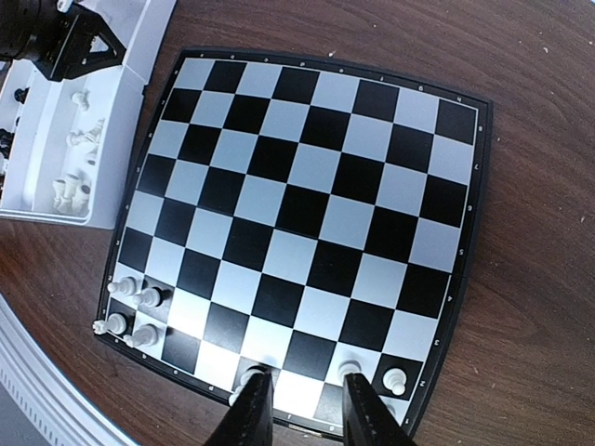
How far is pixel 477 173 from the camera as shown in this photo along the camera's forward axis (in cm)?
20.4

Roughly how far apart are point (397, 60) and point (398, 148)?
91mm

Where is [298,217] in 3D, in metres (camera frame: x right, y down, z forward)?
(-0.002, -0.002, 0.217)

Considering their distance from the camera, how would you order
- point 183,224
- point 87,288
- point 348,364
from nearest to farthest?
1. point 348,364
2. point 183,224
3. point 87,288

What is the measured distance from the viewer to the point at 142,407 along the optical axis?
23.3cm

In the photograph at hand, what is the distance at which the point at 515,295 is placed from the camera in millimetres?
203

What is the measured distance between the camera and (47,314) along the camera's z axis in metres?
0.261

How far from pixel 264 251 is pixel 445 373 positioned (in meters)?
0.165

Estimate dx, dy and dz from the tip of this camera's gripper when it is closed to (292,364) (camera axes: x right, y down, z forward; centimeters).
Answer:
(-0.9, 4.6, 11.3)

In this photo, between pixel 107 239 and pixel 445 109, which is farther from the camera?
pixel 107 239

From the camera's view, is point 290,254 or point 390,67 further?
point 390,67

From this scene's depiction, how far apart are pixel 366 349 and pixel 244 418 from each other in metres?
0.151

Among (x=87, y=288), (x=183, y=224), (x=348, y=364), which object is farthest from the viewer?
(x=87, y=288)

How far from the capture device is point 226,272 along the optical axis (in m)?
0.219

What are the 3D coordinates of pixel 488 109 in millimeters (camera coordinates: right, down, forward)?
(146, -87, 208)

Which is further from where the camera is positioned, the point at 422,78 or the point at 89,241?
the point at 89,241

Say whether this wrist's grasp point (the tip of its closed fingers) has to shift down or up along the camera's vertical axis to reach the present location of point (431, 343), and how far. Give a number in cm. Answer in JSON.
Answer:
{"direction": "down", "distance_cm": 3.0}

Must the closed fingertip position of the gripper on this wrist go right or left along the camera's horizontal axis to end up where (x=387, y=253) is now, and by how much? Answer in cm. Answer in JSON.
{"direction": "right", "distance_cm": 5.5}

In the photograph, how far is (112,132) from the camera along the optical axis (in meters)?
0.233

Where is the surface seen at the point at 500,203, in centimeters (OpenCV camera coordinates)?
(15.5, -1.3, 21.3)

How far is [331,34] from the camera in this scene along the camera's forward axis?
252mm

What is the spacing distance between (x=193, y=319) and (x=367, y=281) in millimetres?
130

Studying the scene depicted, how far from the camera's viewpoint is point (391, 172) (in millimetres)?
212

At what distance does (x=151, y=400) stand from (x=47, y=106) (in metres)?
0.369

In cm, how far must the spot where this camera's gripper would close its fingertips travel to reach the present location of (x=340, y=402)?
13.1

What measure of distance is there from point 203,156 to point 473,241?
8.27 inches

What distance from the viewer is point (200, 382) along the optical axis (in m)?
0.212
